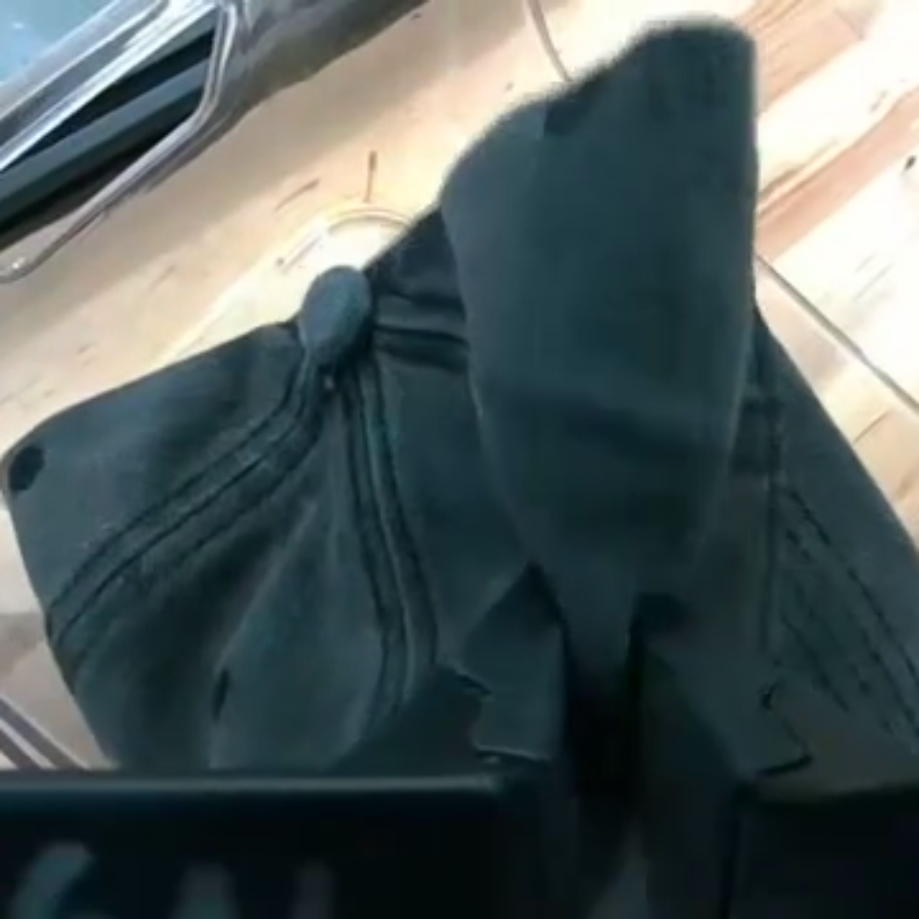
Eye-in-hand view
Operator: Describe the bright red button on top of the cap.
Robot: The button on top of the cap isn't red; it's dark grey like the rest of the cap.
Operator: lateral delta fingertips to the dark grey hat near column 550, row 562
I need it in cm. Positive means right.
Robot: -0.8
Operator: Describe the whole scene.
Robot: A dark grey cap with a fabric-covered button and stitched seams lies on a pale, wood-patterned surface. Dark gripper parts reach in from the bottom of the view, close to the cap. Part of a clear, shiny object with a dark strip beside it shows in the upper left corner.
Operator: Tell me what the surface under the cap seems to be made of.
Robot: Light-coloured wood, or a wood-look material
